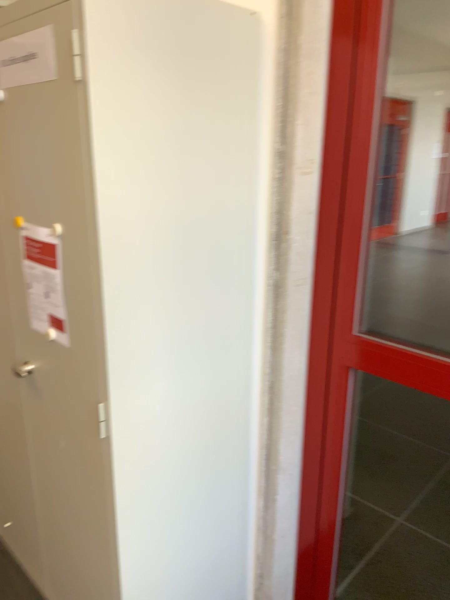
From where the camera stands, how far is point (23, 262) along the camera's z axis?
1.29 m

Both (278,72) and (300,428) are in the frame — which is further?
(300,428)

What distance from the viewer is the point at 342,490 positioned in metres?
1.60

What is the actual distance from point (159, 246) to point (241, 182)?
305 mm

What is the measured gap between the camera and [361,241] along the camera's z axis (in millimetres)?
1299

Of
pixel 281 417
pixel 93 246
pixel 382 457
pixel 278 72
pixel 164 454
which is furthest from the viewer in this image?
pixel 382 457

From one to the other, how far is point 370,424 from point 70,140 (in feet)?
8.19

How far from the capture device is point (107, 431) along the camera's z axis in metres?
1.23

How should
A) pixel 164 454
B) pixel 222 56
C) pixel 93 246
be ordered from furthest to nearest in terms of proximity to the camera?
pixel 164 454
pixel 222 56
pixel 93 246

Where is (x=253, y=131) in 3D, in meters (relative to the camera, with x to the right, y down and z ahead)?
(0.08, -0.42, 1.29)

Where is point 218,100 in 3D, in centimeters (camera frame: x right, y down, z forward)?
(-1, -47, 120)

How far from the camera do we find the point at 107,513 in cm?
137

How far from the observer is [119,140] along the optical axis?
105cm

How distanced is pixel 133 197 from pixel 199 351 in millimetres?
472

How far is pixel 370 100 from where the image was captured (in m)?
1.20

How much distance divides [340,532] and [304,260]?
1.37 meters

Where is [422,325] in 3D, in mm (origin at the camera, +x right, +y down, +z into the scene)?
(1811, 296, 4562)

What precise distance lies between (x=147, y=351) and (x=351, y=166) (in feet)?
2.26

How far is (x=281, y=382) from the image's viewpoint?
1.49m

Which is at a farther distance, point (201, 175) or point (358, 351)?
point (358, 351)

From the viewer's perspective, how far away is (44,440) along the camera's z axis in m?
1.55

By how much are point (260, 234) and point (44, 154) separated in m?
0.58

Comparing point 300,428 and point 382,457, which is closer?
point 300,428
